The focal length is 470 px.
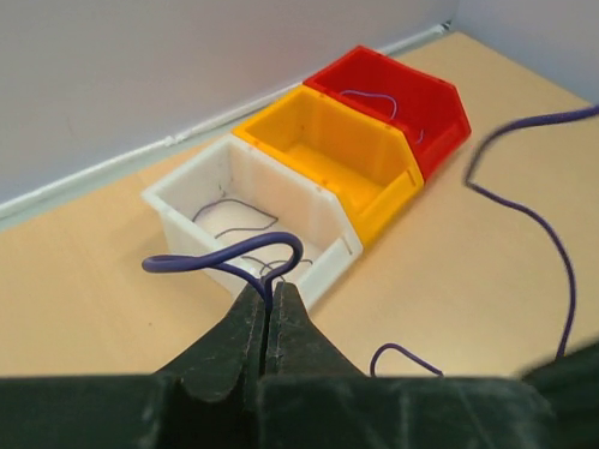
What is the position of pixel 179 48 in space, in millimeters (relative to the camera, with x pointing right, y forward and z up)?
(-138, 542, 202)

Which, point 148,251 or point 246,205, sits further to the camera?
point 246,205

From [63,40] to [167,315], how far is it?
28.6 centimetres

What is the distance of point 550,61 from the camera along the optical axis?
0.74m

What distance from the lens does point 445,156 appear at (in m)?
0.56

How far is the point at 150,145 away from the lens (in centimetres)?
60.0

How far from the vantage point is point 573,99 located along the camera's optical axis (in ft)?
2.31

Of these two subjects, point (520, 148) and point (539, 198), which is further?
point (520, 148)

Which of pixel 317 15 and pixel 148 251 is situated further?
pixel 317 15

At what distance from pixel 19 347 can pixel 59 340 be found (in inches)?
1.35

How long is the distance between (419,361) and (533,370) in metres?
0.34

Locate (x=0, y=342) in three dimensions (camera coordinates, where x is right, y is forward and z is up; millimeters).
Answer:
(-271, 415, -107)

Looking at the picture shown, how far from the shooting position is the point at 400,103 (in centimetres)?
62.1

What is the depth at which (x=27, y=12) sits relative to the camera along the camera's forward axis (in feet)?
1.38

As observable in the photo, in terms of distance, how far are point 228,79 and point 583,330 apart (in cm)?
49.7

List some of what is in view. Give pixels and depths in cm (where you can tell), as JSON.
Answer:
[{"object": "white bin", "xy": [246, 217], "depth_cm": 51.8}, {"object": "thin purple wire", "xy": [226, 258]}, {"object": "red bin", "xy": [390, 100], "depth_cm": 62.2}, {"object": "thick lilac arm cable", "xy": [561, 249]}]

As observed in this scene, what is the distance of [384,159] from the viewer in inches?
20.96

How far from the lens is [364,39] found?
73.2 centimetres
